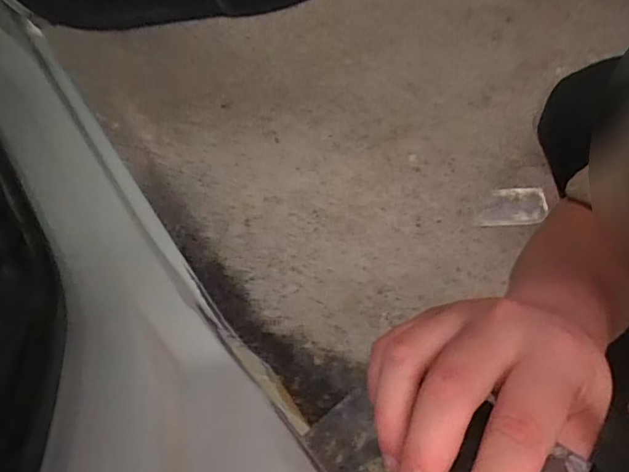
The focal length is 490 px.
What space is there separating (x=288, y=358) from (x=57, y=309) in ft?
1.464

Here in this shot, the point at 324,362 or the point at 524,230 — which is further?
the point at 524,230

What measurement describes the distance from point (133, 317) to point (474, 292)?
2.001 ft

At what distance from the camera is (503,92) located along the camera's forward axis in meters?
1.070

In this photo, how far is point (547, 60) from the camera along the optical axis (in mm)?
1121

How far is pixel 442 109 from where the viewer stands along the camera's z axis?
1023mm

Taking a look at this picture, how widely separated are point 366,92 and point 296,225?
33.2cm

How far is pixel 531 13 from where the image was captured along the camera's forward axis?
1.181 metres

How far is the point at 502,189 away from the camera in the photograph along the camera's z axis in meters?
0.938

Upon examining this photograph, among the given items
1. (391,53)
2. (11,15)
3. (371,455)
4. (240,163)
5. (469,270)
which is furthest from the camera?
(391,53)

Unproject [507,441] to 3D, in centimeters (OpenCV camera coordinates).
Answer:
(6.9, 7.4, 17.5)

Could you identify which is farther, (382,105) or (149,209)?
(382,105)

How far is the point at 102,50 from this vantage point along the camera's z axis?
1.070 metres

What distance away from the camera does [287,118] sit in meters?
0.999

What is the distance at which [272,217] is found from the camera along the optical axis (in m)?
0.905

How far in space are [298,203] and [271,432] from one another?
25.94 inches

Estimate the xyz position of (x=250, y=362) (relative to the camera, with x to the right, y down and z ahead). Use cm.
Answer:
(-5.5, 10.9, 42.3)

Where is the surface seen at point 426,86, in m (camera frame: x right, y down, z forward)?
(0.243, -0.322, 1.052)

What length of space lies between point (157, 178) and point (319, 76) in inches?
15.97

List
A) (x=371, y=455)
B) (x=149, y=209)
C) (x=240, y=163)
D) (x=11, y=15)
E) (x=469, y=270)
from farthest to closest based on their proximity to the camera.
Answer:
(x=240, y=163), (x=469, y=270), (x=11, y=15), (x=149, y=209), (x=371, y=455)

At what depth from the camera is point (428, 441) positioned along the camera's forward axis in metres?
0.180

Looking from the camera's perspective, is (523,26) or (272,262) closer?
(272,262)

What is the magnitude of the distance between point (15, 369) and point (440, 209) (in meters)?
0.741
